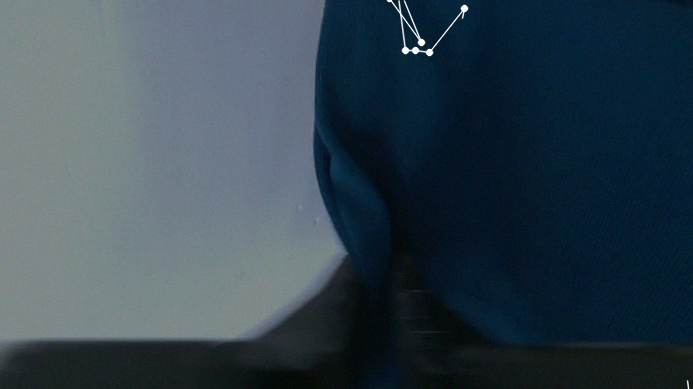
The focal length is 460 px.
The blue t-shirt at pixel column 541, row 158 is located 6 centimetres from the end effector's fingertips.
